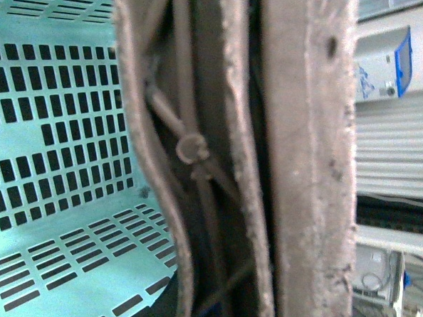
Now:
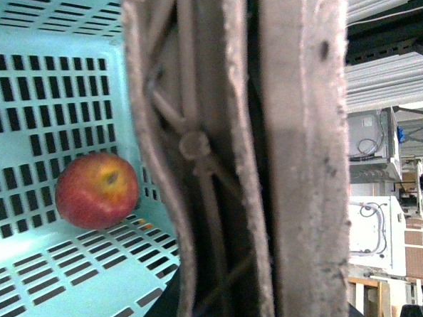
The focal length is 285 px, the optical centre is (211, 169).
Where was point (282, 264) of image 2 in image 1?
on the gripper
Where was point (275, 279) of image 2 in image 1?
on the gripper
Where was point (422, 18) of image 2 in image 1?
out of view
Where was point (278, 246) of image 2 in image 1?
on the gripper
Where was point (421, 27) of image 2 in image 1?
out of view
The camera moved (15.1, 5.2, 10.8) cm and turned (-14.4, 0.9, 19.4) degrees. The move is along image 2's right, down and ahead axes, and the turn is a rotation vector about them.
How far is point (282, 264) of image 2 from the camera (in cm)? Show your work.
In image 1: it moves with the camera, so can't triangulate
Depth by eye ~ 5.7 cm
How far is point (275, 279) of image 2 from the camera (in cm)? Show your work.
In image 1: it moves with the camera, so can't triangulate
Depth by eye ~ 5.8 cm
